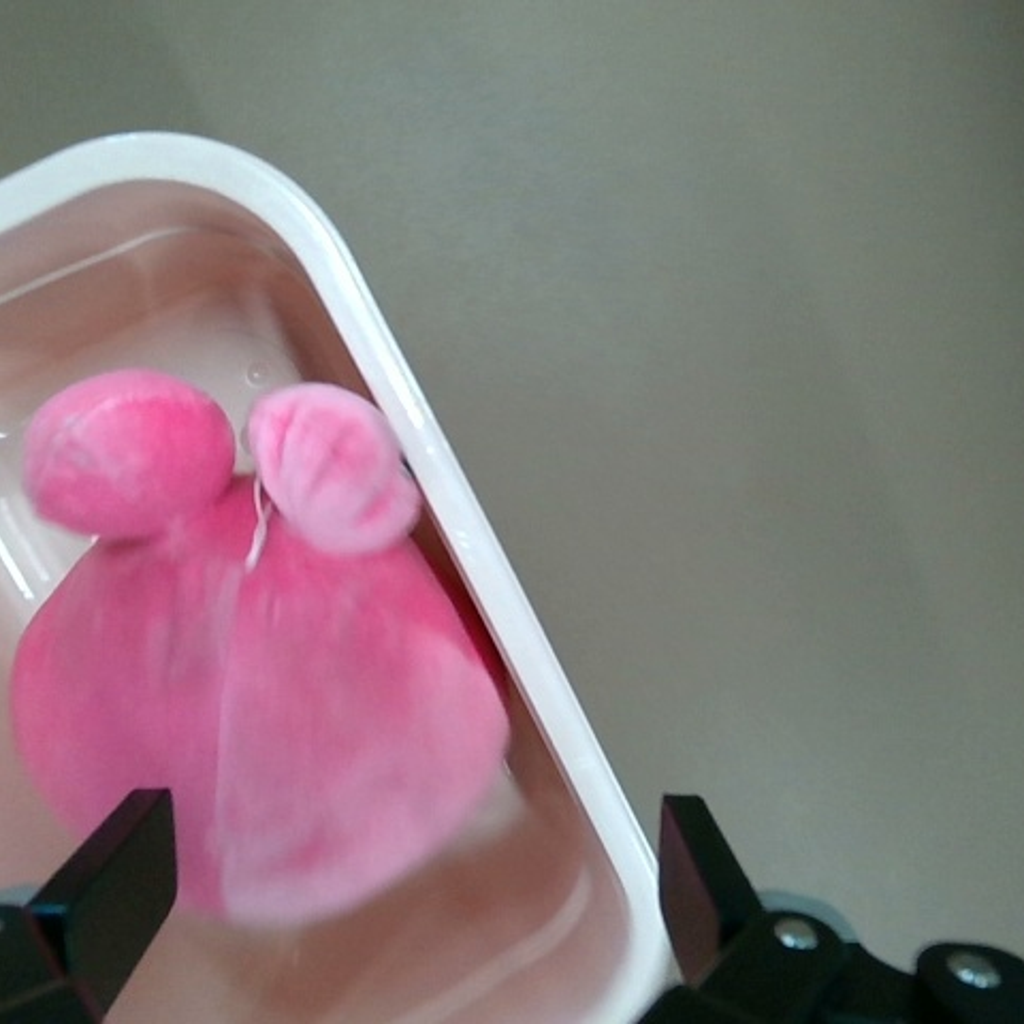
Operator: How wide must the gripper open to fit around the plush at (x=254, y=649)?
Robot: about 14.3 cm
